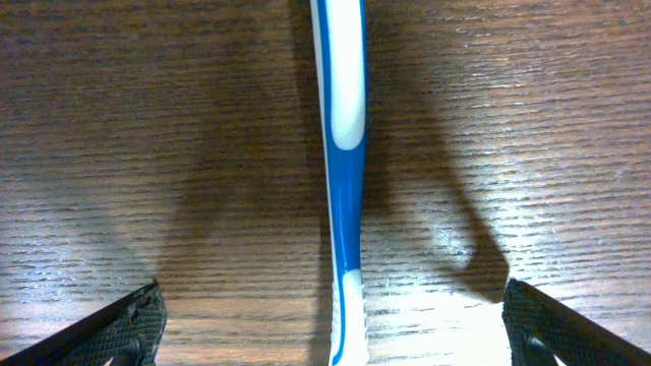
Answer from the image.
Does pointing the jaws straight at the toothbrush require an upward or a downward shift in the gripper camera image?
A: up
B: down
-> A: up
